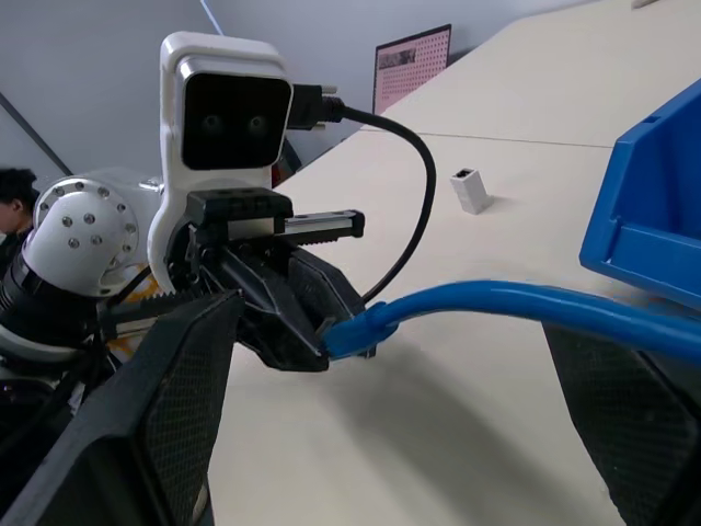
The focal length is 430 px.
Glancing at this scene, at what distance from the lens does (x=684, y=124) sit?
0.202 metres

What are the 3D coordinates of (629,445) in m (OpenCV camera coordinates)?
(0.045, 0.029, 0.069)

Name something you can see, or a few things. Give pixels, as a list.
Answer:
- cable [525, 300]

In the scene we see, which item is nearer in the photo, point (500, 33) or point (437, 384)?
point (437, 384)

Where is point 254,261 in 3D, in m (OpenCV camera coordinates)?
(-0.034, -0.002, 0.158)

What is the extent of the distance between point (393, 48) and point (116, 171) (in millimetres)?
1048

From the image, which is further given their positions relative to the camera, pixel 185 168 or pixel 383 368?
pixel 383 368

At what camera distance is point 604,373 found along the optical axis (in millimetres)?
73

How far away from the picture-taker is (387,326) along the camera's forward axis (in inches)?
3.70

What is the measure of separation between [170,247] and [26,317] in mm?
140

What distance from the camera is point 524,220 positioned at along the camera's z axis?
1.072ft

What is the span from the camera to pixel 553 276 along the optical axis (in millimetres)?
266

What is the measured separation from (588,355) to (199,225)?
13.3cm

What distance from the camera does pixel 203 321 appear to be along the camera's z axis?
0.078 metres

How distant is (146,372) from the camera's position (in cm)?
6.3

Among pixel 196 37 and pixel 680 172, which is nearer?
pixel 196 37

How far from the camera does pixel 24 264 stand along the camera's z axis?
24.4 cm

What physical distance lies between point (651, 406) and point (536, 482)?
0.146m
